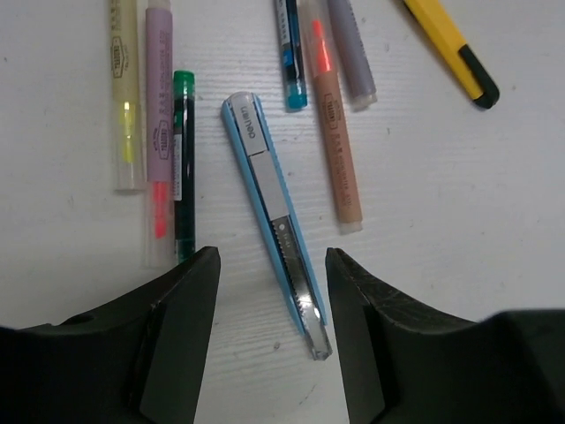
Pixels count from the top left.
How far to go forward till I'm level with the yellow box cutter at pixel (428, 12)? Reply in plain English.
About 11.2 cm.
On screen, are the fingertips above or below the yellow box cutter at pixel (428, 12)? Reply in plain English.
In the camera image, the fingertips are below the yellow box cutter at pixel (428, 12).
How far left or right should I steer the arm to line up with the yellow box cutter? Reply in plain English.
About 8.1 cm right, I think.
